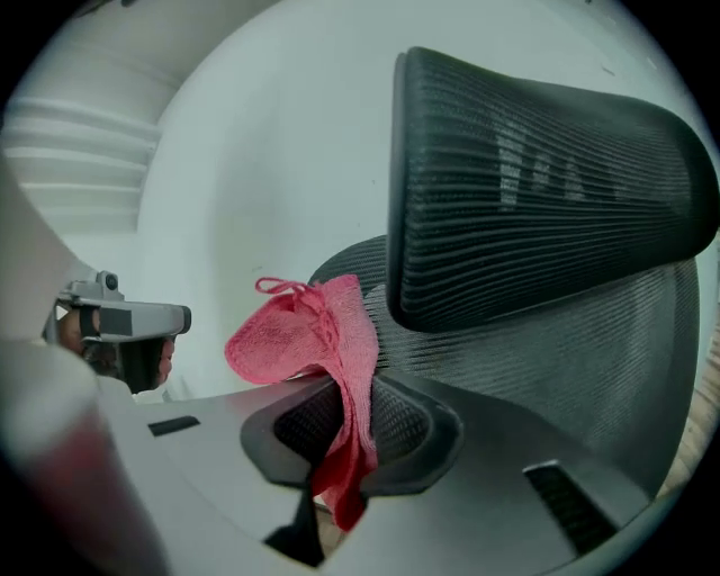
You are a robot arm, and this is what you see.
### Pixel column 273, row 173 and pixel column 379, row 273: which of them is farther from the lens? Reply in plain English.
Looking at pixel column 273, row 173 and pixel column 379, row 273, the one further back is pixel column 273, row 173.

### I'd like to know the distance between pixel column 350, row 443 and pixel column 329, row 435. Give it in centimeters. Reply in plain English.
In the real scene, pixel column 350, row 443 and pixel column 329, row 435 are separated by 1.7 centimeters, point to point.

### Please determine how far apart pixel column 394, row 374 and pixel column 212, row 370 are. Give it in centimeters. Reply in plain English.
The Euclidean distance from pixel column 394, row 374 to pixel column 212, row 370 measures 46.2 centimeters.

